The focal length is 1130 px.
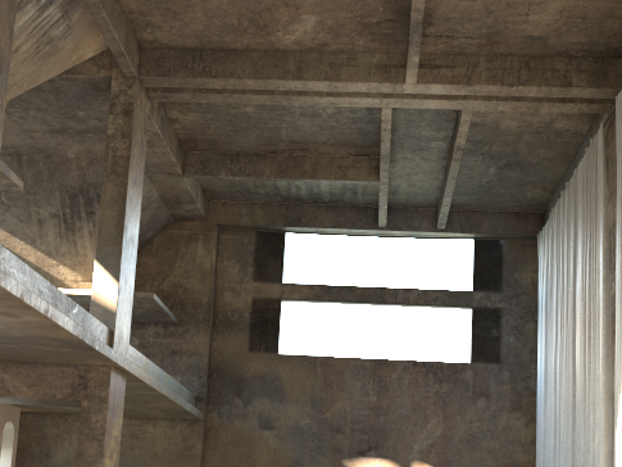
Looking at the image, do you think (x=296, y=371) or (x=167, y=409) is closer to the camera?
(x=167, y=409)

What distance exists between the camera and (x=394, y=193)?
26.9 m

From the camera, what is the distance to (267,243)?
28.3 metres

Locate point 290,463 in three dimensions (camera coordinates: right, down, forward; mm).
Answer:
(-494, 5541, 26804)

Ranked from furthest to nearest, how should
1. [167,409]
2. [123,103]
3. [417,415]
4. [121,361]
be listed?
[417,415]
[167,409]
[123,103]
[121,361]

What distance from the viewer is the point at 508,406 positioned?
26903 mm

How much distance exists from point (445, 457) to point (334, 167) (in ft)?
25.0

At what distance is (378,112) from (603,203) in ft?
15.5

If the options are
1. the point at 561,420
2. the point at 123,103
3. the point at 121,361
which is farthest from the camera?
the point at 561,420

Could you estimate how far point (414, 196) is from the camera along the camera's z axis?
88.8ft

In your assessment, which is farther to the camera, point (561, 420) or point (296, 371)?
point (296, 371)

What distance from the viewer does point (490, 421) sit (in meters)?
26.8

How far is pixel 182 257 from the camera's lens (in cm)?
2794

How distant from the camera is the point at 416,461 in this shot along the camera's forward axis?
87.5 feet

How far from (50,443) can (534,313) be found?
39.9 ft

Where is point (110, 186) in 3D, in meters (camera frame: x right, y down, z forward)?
(-3.34, -0.77, 18.81)

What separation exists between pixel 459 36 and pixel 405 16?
112 cm

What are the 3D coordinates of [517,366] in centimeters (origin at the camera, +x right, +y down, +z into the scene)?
(497, 321, 2714)

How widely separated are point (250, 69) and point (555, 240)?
8503 millimetres

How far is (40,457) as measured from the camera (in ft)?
88.0

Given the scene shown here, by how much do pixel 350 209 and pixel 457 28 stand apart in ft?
33.8

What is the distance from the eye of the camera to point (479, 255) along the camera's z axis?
91.5ft

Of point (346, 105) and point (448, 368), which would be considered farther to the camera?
point (448, 368)
